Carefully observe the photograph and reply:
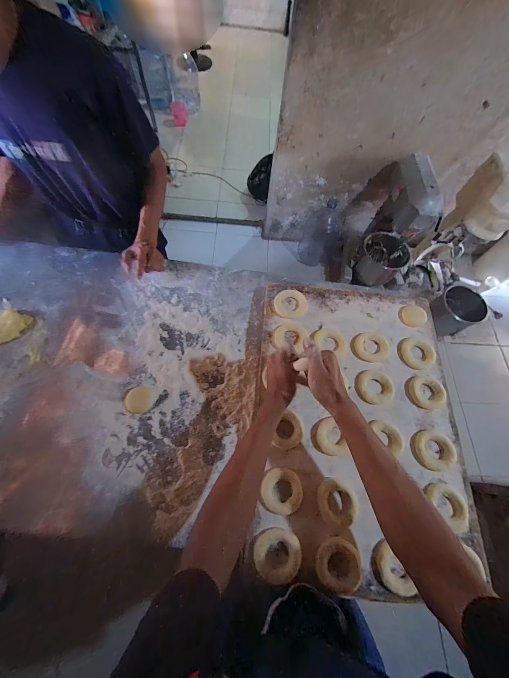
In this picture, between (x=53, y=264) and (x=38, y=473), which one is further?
(x=53, y=264)

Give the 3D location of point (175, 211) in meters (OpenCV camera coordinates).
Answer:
(-0.586, -0.954, 1.897)

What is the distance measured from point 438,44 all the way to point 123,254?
5.173ft

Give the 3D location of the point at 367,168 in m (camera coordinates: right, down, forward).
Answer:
(0.647, -0.976, 1.458)

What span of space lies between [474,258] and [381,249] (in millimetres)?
1029

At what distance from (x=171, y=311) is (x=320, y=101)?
4.343 ft

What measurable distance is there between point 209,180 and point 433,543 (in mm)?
2438

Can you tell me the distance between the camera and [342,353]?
58.3 cm

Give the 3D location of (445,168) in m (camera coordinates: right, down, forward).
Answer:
(1.084, -0.965, 1.442)

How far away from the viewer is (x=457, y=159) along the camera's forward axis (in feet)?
4.620

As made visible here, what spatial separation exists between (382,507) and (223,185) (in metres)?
2.328

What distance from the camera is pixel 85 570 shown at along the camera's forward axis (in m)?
0.431

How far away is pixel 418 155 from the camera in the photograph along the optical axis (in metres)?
1.306

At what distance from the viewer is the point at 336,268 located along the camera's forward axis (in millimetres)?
1804

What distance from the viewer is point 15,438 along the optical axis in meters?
0.526

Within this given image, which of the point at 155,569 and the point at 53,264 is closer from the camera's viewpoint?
the point at 155,569

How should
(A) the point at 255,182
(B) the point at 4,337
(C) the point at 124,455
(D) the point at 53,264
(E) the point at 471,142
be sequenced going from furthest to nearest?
(A) the point at 255,182, (E) the point at 471,142, (D) the point at 53,264, (B) the point at 4,337, (C) the point at 124,455

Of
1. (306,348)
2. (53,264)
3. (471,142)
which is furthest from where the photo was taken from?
(471,142)

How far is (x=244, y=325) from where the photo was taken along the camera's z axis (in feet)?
2.126

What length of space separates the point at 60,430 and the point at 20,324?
0.273m

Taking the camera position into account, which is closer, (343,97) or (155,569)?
(155,569)

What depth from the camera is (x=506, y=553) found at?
1200mm

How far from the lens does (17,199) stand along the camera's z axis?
2.516ft
